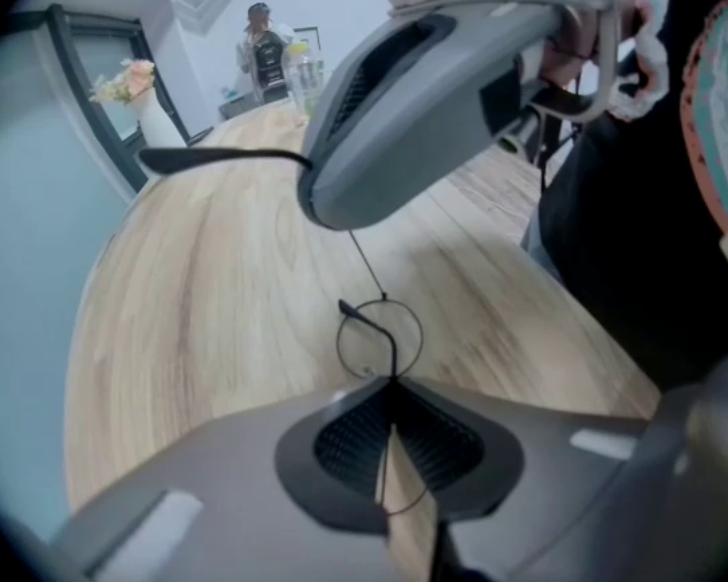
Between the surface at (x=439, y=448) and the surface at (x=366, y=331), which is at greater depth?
surface at (x=366, y=331)
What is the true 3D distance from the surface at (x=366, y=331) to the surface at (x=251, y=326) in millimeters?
90
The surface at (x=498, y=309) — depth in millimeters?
123
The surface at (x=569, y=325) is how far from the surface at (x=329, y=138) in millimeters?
185
